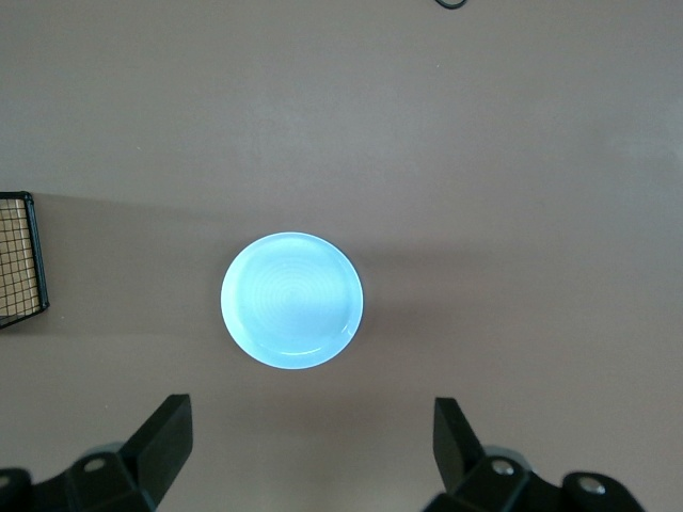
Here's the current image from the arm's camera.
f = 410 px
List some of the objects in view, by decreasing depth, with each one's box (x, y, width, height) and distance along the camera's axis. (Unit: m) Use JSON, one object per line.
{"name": "light blue plate", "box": [221, 233, 142, 136], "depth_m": 0.558}
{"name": "black wire mesh basket", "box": [0, 192, 49, 137], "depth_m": 0.527}

